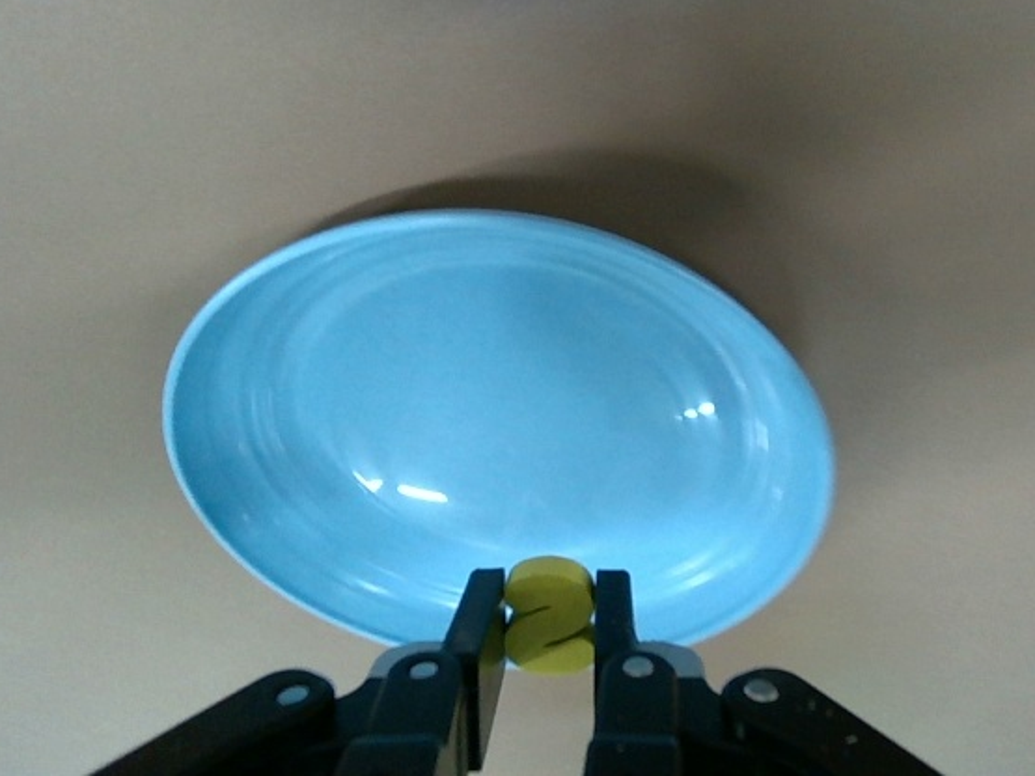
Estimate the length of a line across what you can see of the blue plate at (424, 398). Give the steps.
Real span ≈ 18.8 cm
Edge pixels: (165, 427), (825, 427)
Apparent span = 825 − 165 = 660 px
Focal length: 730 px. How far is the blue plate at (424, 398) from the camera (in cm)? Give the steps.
Depth = focal length × real span ÷ apparent span = 730 × 18.8 ÷ 660 = 20.8 cm
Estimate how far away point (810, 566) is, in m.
0.27
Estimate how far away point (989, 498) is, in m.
0.25
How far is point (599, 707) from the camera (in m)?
0.11
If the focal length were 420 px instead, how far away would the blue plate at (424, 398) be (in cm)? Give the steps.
Depth = focal length × real span ÷ apparent span = 420 × 18.8 ÷ 660 = 12.0 cm
